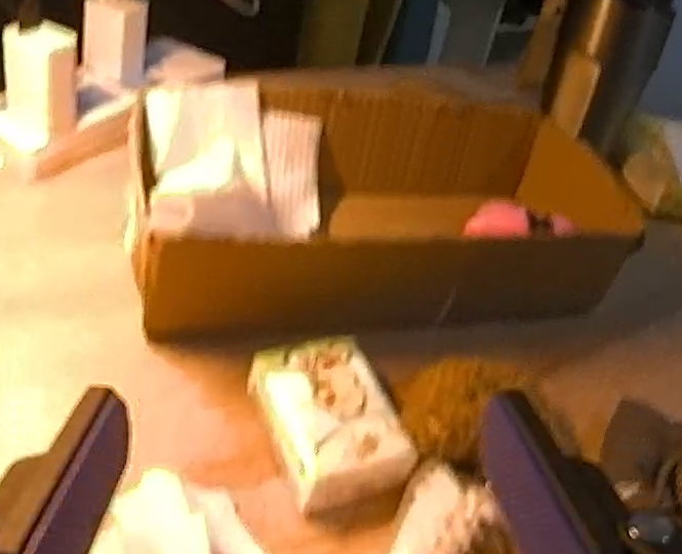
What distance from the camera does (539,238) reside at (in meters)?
0.283

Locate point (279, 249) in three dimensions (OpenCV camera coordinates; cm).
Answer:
(-2.4, -1.1, 24.6)

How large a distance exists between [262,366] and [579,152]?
24.3 cm

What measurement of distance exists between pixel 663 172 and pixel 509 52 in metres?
0.975

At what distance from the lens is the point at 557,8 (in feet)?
1.523

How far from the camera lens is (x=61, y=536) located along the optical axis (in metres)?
0.079

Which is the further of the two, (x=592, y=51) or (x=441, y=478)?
(x=592, y=51)

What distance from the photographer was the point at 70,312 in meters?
0.277

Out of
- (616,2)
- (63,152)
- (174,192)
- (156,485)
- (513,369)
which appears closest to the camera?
(156,485)

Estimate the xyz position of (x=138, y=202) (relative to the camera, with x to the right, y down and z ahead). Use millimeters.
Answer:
(-83, -30, 250)

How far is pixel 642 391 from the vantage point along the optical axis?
31.6 centimetres

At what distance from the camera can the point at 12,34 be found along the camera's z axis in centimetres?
31.1

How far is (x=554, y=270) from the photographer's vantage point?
0.308 m

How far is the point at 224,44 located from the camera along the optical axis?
3.157 feet

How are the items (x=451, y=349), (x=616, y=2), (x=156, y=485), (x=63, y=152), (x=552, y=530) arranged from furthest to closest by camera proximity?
(x=616, y=2) > (x=63, y=152) > (x=451, y=349) > (x=156, y=485) > (x=552, y=530)

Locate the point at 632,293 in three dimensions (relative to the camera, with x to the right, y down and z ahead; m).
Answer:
(0.191, 0.013, 0.381)

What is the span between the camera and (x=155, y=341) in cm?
27.7

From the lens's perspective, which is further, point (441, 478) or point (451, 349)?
point (451, 349)

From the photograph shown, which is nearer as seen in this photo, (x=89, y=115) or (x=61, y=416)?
(x=61, y=416)

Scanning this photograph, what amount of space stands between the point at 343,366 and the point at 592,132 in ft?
1.074

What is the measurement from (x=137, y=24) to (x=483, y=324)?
29.4 cm

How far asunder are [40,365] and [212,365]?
0.077 metres
